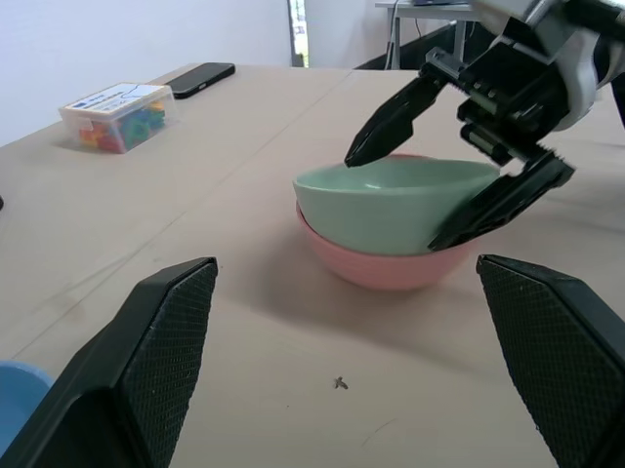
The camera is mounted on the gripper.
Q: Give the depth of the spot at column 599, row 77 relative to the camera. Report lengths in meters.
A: 0.198 meters
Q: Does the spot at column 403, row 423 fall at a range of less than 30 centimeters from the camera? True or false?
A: True
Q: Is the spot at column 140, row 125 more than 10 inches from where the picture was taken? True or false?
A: True
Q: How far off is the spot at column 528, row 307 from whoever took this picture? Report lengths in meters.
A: 0.080 meters
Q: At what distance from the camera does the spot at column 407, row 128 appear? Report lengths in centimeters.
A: 26.2 centimeters
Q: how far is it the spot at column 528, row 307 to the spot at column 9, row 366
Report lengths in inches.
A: 10.7 inches
